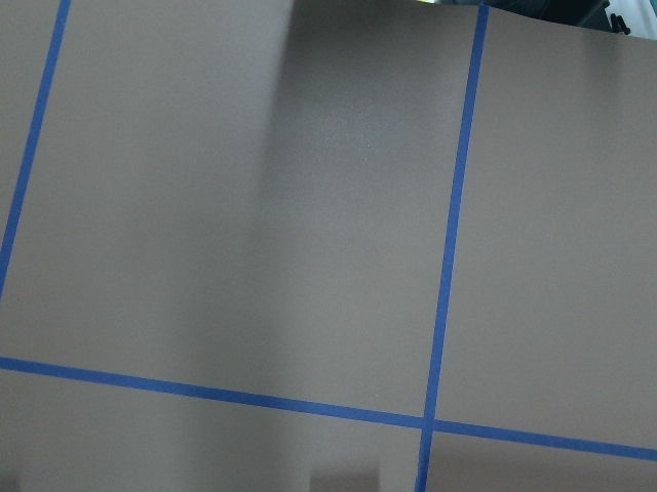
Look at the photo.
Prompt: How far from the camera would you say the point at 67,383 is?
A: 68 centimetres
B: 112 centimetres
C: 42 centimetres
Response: C

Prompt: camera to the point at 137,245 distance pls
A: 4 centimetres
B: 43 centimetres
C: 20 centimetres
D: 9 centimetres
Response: B

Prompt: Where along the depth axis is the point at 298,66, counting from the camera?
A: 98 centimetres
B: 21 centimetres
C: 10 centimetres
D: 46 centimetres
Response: D

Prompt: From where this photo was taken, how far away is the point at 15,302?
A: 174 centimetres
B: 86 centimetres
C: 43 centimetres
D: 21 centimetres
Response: C

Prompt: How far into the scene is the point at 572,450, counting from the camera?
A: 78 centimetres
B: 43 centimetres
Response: B

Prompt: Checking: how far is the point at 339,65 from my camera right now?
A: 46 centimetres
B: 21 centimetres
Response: A

